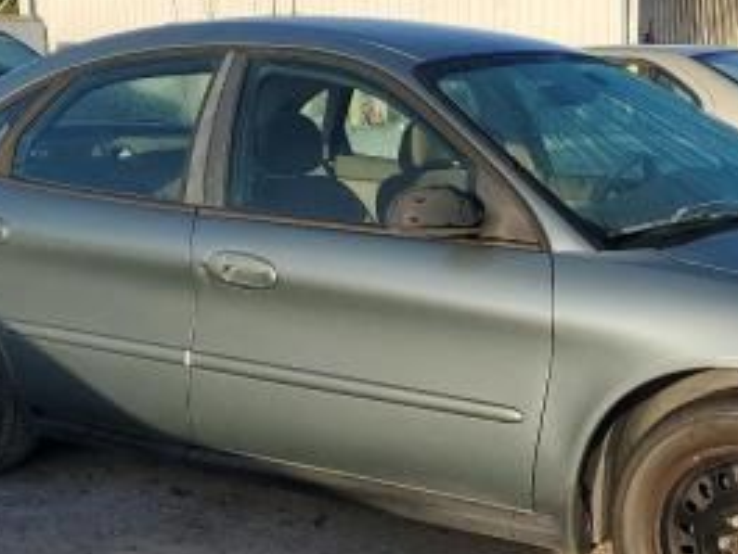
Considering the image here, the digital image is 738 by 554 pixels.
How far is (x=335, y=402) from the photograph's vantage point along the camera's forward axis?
371 centimetres

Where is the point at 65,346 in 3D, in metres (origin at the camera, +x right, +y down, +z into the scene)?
(-0.92, 0.22, 4.36)

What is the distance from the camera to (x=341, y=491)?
3.80 metres

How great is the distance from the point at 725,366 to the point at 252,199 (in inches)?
60.0

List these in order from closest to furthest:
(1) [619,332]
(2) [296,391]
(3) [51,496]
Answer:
(1) [619,332] → (2) [296,391] → (3) [51,496]

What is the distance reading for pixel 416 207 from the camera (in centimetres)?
350

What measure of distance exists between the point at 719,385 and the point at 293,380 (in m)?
1.20

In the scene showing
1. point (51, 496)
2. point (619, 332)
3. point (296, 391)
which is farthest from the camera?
point (51, 496)

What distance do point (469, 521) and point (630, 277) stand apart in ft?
2.58

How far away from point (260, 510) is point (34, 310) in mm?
936

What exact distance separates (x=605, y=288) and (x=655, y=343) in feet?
0.64

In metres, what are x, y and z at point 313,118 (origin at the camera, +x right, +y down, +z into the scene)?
(-0.15, -0.46, 4.07)

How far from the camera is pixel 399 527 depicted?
426cm

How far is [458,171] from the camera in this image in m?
3.61

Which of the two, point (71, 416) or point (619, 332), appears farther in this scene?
point (71, 416)

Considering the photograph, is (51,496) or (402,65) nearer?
(402,65)

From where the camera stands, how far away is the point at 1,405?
183 inches

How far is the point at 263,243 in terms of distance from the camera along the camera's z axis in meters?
3.87

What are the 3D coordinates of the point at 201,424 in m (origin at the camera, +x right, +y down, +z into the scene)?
(-0.48, 0.43, 4.05)

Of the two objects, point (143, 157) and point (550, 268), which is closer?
point (550, 268)

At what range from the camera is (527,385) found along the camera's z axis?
3352mm

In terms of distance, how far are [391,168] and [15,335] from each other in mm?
1395

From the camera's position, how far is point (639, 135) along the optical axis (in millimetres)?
4006
